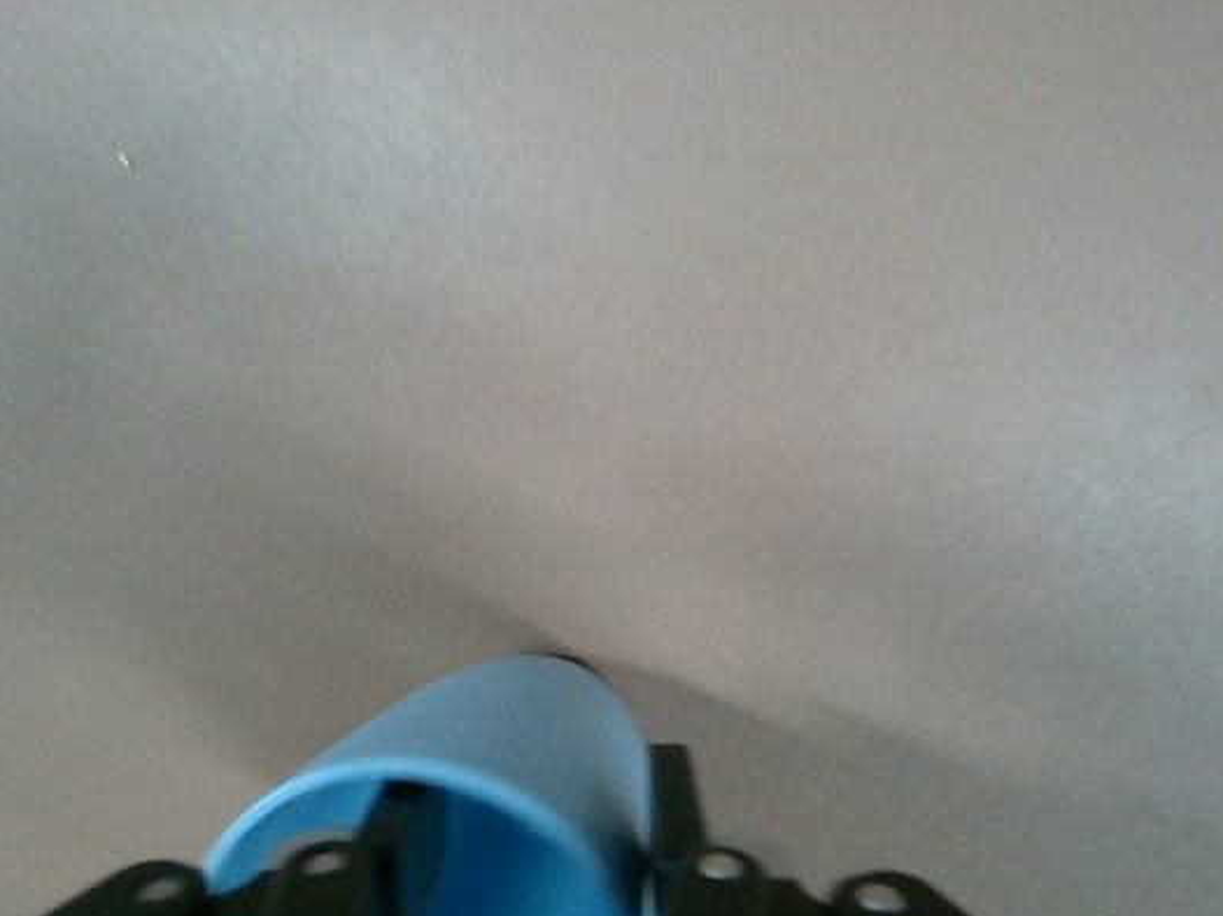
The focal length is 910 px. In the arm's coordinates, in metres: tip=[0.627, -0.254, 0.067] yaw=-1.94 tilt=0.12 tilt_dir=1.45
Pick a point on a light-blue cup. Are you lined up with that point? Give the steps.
Light-blue cup: pixel (502, 781)
Going straight down, the gripper lands at: (589, 707)
Error right in the image: about -0.002 m
Error up in the image: about 0.020 m, ignoring height (the point only appears below the landing spot because of the viewpoint)
Image right, in the arm's axes = (cos(yaw), sin(yaw)) = (cos(-1.94), sin(-1.94)) = (-0.361, -0.933)
Image up, in the arm's axes = (-sin(yaw), cos(yaw)) = (0.933, -0.361)
Move = error right * image right + error up * image up = -0.002 * (-0.361, -0.933) + 0.020 * (0.933, -0.361) = (0.019, -0.005) m
Target = tip + move = (0.627, -0.254) + (0.019, -0.005) = (0.646, -0.259) m
Length of the move = sqrt(0.019^2 + (-0.005)^2) = 0.01965 m
Lined up (within 0.02 m)? 0.01965 < 0.02, so yes
